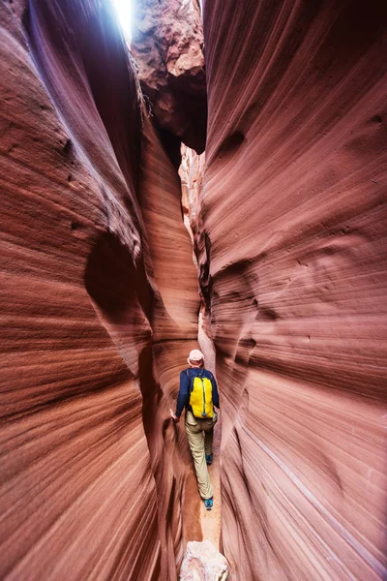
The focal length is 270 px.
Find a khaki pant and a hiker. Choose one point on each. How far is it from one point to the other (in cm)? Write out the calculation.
Khaki pant: at (200, 448), depth ≈ 294.8 cm
Hiker: at (199, 418), depth ≈ 298.7 cm
Offset across the image ≈ 31.0 cm
Depth offset = 298.7 − 294.8 = 3.9 cm
Straight-line distance = √(offset across the image² + depth offset²) = √(31.0² + 3.9²) = 31.2 cm
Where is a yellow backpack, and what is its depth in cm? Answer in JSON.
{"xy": [201, 397], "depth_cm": 287.2}
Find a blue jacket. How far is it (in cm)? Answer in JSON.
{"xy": [187, 387], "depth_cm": 288.4}
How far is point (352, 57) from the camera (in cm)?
160.4
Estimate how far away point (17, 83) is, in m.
1.371
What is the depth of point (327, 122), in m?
1.728
